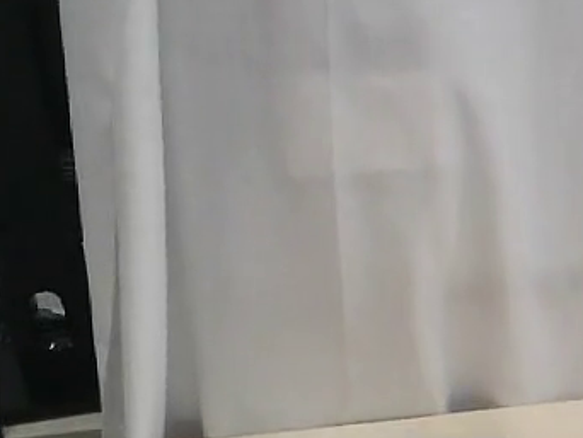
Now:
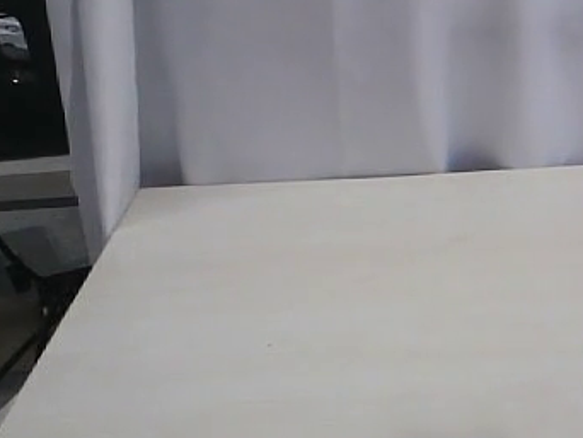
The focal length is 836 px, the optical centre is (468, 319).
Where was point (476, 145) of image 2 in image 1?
[472, 387]
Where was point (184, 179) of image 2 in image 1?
[205, 433]
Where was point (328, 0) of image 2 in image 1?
[337, 275]
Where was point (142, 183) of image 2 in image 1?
out of view
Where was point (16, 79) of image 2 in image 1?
[52, 345]
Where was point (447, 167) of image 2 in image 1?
[448, 408]
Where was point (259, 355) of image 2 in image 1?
out of view
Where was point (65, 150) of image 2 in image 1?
[97, 409]
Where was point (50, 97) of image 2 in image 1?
[83, 357]
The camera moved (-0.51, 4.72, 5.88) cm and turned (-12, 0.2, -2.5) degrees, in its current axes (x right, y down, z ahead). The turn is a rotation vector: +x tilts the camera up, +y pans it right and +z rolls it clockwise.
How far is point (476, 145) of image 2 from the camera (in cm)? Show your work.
Match in image 1: (472, 387)
Lens distortion: small
With the camera's turn undone = (472, 387) rotated by (12, -0.2, 2.5) degrees = (470, 211)
Shift in y = 211 - 145 = 66 px
Pixels from centre = 211 - 319 = -108 px
Depth = (focal length × move down - pixels from centre × move ahead) / shift = (836 × 4.72 - (-108) × 5.88) / 66 = (3945.92 - (-635.04)) / 66 = 4580.96 / 66 = 69.4 cm
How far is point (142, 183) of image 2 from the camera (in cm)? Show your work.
Match in image 1: out of view, so can't triangulate
Depth ≈ 69.7 cm
